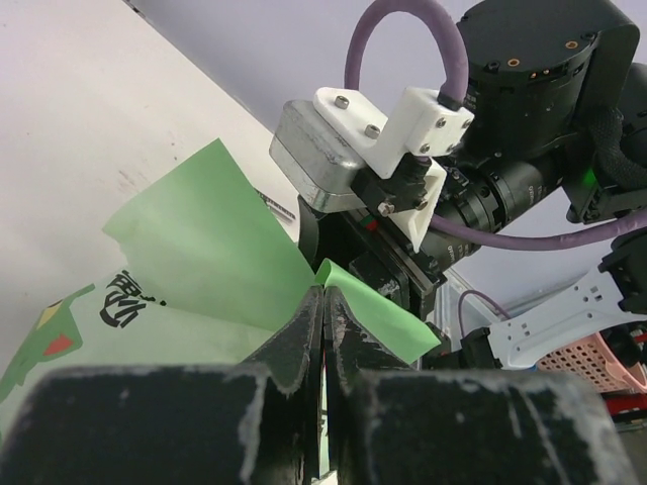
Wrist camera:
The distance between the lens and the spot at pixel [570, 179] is twenty-two centimetres.
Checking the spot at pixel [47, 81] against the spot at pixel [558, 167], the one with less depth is the spot at pixel [558, 167].
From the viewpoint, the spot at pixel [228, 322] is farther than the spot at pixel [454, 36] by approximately twelve centimetres.
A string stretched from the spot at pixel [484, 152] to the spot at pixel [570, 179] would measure six centimetres.
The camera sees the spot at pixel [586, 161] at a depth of twenty-one centimetres.
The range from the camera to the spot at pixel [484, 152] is twenty centimetres.
